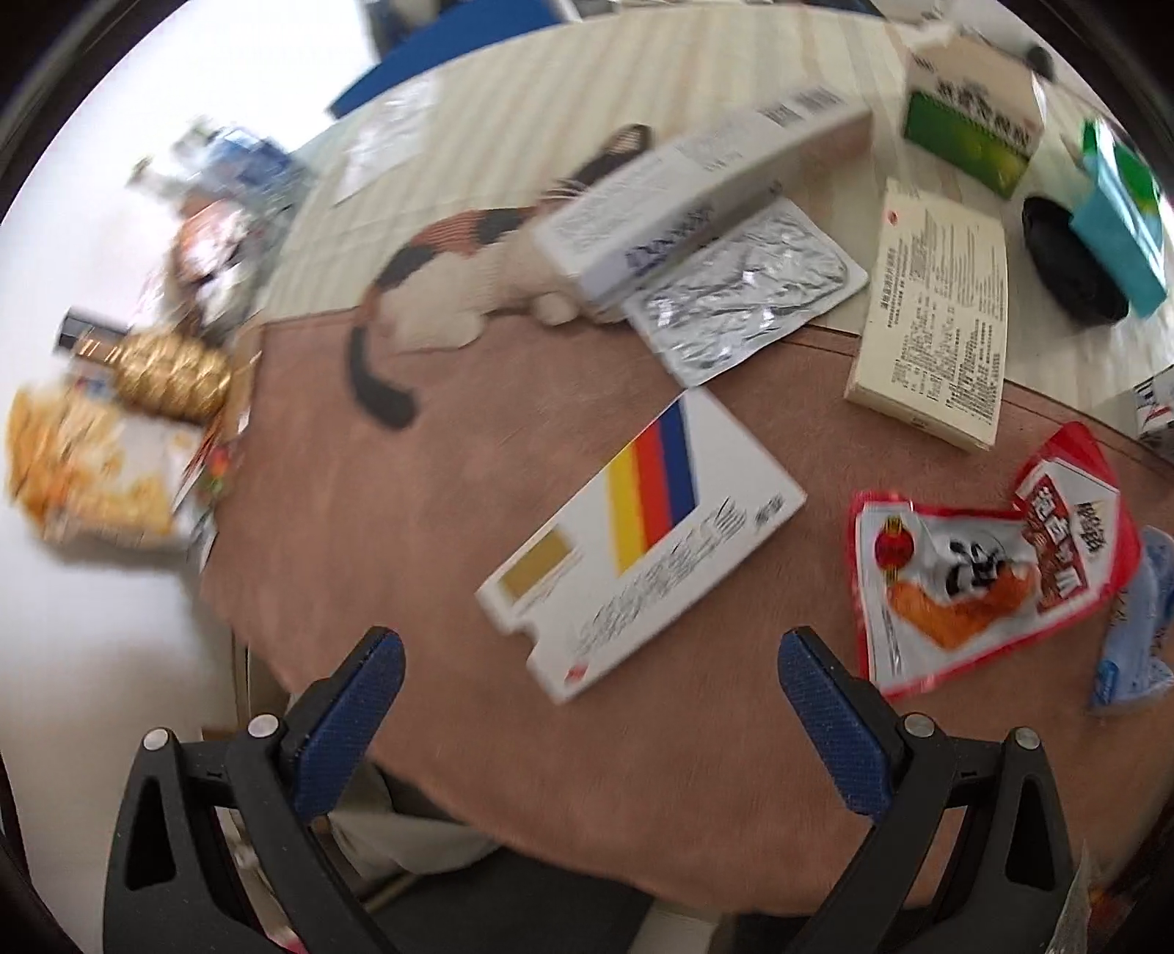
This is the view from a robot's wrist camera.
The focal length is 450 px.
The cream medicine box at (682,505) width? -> about 6.9 cm
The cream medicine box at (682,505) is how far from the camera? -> about 18.0 cm
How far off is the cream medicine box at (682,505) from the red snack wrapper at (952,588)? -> about 12.0 cm
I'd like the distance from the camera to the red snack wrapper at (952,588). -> about 13.0 cm
